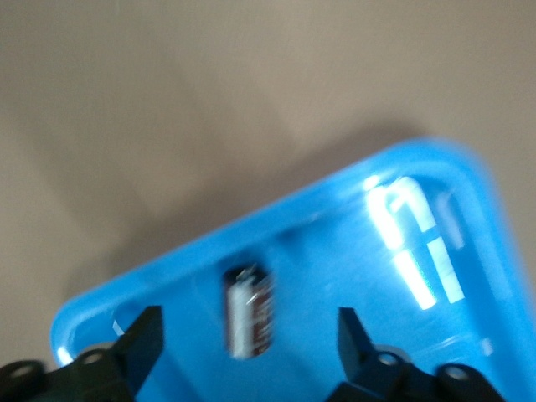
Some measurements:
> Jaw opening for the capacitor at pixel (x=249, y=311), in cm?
3 centimetres.
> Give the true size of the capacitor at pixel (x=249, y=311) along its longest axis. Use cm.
6 centimetres.
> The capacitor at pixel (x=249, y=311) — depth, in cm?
20 centimetres.
